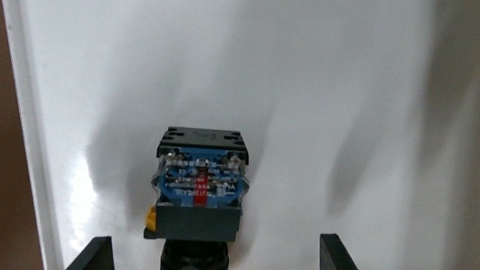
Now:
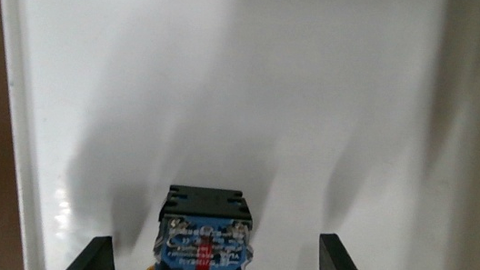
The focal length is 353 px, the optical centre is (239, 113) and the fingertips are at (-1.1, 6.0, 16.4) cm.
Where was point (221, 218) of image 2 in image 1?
[216, 149]
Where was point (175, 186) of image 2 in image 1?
[174, 127]
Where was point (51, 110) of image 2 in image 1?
[51, 54]
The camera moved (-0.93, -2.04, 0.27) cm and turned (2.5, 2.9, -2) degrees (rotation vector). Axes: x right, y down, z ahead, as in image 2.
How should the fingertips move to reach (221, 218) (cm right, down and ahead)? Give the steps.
Same point in image 1: (216, 149)
Lens distortion: small
With the camera's turn undone = (216, 149) rotated by (-2.5, -2.9, 2) degrees = (196, 164)
Disparity in y = 164 - 218 = -54 px
Pixels from centre = 164 - 113 = 51 px
Depth = (focal length × move down - pixels from centre × move ahead) / disparity = (353 × (-2.04) - 51 × 0.27) / (-54) = (-720.12 - 13.77) / (-54) = -733.89 / (-54) = 13.6 cm
Right of the camera = (x - centre x) × depth / focal length = (221 - 239) × 13.6 / 353 = -0.7 cm
Down from the camera = (y - centre y) × depth / focal length = (218 - 113) × 13.6 / 353 = 4.0 cm
Offset = (right, down, depth) - fingertips = (-0.7, 4.0, 13.6) - (-1.1, 6.0, 16.4) = (0.4, -2.0, -2.8) cm
Is that point where the fingertips would close? no
